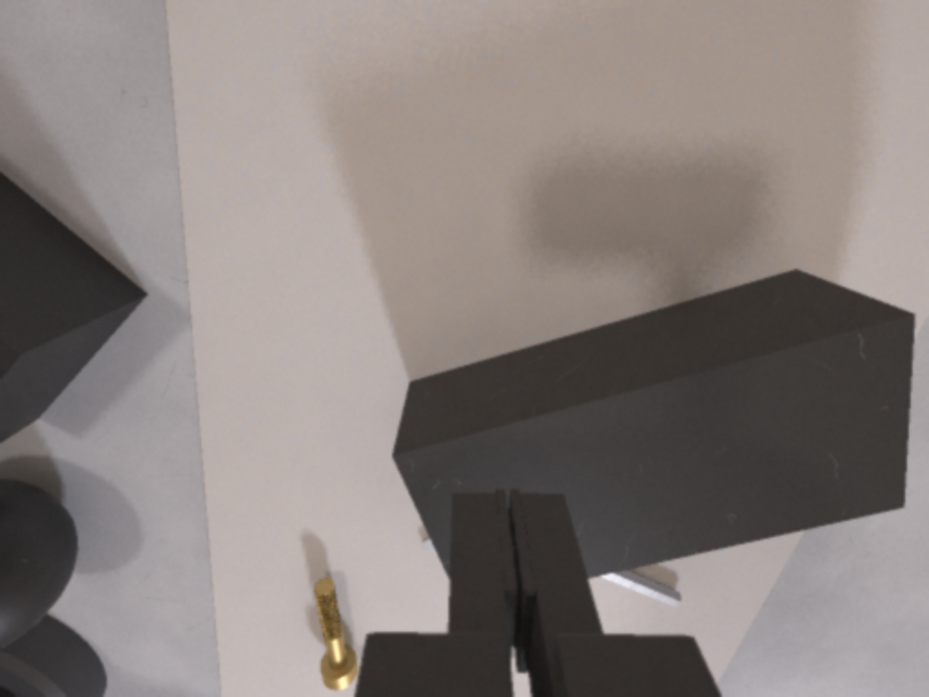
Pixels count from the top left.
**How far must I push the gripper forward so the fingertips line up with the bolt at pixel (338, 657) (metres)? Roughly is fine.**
0.05 m along the approach axis.

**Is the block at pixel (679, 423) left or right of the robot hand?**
Right, as far as I can tell.

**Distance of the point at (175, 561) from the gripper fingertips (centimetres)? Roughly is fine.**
I'd put it at 16 cm.

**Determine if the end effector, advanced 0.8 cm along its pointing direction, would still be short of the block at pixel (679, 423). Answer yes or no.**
yes

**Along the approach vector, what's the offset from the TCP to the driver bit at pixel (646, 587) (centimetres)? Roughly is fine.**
5 cm or so.

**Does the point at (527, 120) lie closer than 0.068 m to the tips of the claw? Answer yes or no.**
no

